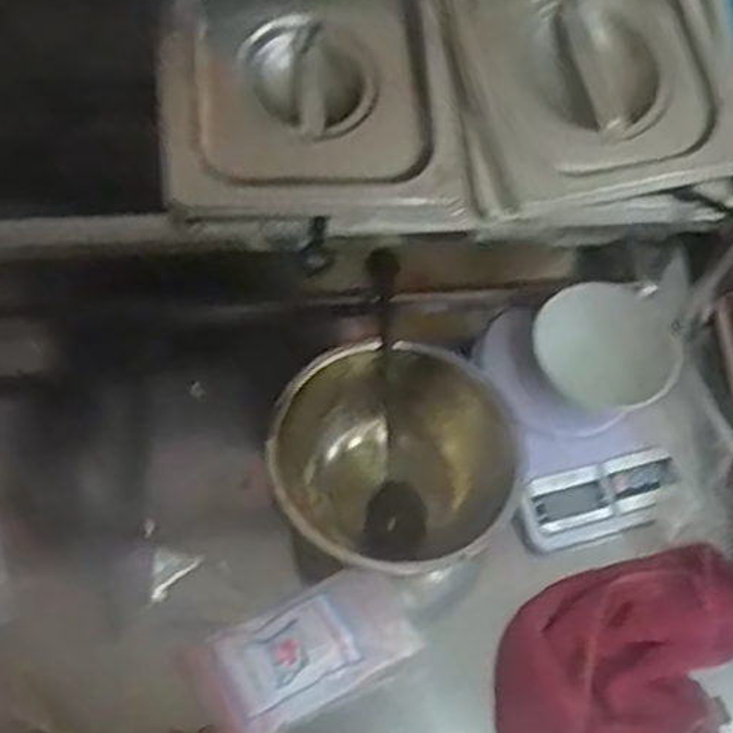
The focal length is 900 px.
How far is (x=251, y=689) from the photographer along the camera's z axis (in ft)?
1.777

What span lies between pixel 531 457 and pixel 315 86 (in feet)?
0.954

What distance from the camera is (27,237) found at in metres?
0.490

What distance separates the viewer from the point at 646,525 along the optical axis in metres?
0.649

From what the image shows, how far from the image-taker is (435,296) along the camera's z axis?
27.36 inches

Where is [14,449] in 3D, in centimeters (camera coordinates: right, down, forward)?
(-29.0, 7.6, 79.9)

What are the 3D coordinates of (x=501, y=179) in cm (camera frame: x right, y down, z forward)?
(8.2, -10.6, 53.2)

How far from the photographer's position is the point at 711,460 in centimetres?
64.8

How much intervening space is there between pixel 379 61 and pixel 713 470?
0.372 meters

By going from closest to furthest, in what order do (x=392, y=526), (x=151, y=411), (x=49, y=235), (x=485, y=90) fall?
(x=49, y=235), (x=485, y=90), (x=392, y=526), (x=151, y=411)

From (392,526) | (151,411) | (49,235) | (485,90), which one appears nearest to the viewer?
(49,235)

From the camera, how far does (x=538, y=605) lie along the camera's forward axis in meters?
0.602

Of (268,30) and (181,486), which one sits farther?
(181,486)

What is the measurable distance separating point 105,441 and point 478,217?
0.428m

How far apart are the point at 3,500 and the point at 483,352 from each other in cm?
45.6

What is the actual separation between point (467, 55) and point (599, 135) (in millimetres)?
91

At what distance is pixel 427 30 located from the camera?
550 mm

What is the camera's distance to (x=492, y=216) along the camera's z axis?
0.522 meters

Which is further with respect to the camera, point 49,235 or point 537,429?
point 537,429

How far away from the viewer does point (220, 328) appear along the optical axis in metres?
0.713

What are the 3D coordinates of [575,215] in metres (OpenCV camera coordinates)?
(0.125, -0.087, 0.527)

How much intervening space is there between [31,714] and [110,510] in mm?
301

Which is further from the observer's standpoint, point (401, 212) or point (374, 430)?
point (374, 430)
